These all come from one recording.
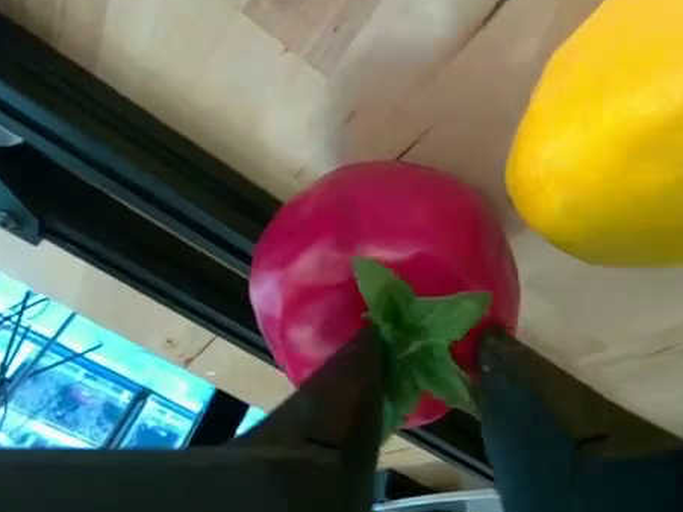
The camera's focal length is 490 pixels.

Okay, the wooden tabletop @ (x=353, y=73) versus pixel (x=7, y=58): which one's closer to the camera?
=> the wooden tabletop @ (x=353, y=73)
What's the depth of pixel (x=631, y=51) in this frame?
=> 7.0 cm
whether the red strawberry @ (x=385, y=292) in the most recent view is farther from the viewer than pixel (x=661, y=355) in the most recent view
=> no
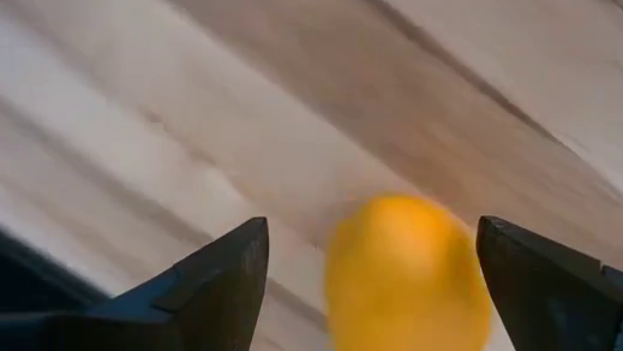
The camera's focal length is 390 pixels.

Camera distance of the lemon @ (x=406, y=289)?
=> 12.1 cm
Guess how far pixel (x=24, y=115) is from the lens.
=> 18.3 cm
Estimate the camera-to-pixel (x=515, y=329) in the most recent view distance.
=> 8.5 cm
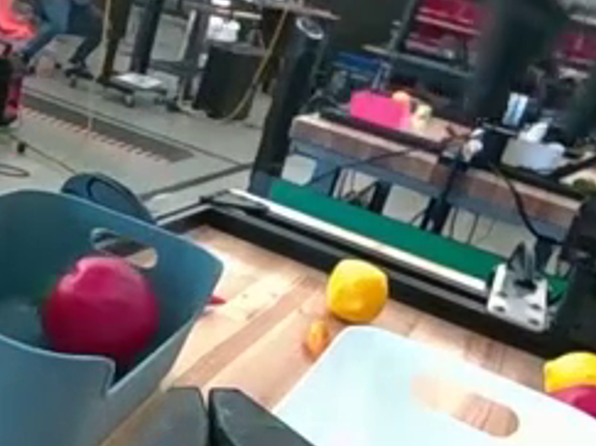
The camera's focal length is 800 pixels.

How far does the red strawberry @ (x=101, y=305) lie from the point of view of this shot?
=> 41.8 cm
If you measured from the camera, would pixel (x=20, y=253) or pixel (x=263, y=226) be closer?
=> pixel (x=20, y=253)
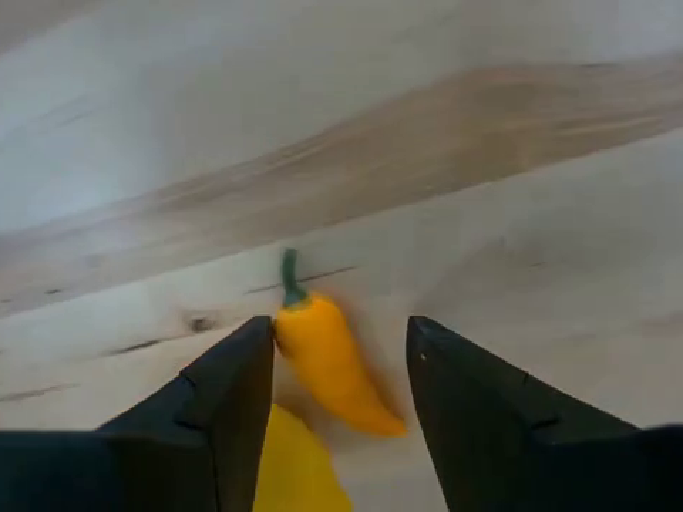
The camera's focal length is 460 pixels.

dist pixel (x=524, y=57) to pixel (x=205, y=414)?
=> 8.1 cm
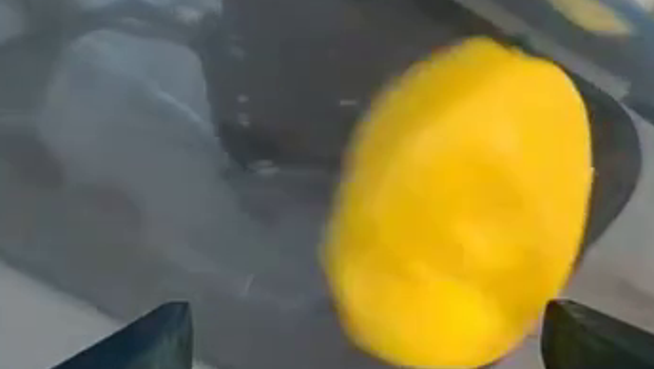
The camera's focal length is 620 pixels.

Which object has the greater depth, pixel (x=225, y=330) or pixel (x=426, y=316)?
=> pixel (x=225, y=330)
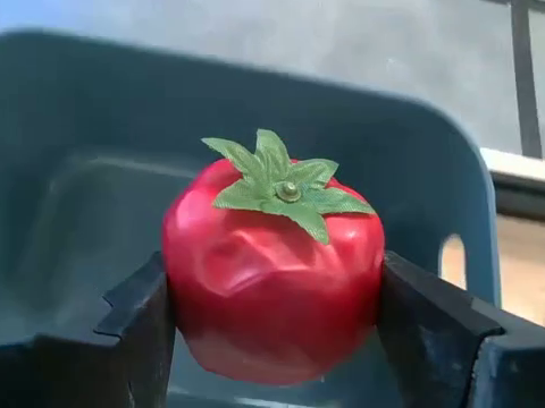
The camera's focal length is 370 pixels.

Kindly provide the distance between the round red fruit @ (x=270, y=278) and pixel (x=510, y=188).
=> 20.2 cm
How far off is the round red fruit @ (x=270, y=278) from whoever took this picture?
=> 8.1 cm
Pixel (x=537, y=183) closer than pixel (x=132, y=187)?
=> no
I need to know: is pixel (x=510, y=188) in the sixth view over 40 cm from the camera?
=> no
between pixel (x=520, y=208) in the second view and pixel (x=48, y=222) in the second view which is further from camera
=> pixel (x=48, y=222) in the second view
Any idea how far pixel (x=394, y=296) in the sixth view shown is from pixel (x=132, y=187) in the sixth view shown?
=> 14.7 cm
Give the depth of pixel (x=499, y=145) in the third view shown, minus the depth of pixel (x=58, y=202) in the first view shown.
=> 173.2 cm
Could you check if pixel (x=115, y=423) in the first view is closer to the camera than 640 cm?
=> yes
